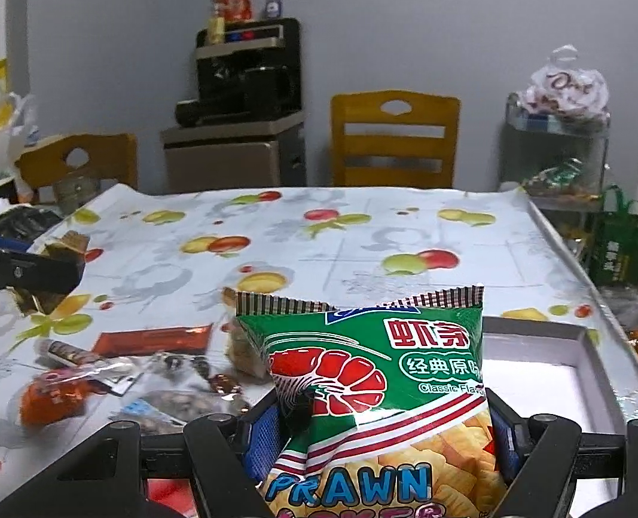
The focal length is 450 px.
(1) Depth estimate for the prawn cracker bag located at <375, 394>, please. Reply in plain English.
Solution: About 107mm from the camera.
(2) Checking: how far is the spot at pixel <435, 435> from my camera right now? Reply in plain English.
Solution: Roughly 97mm from the viewpoint.
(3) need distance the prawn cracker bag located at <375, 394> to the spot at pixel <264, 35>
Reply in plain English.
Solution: I get 1572mm.
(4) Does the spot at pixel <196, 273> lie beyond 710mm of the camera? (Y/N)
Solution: N
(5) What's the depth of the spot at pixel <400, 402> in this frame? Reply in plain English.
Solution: 104mm.
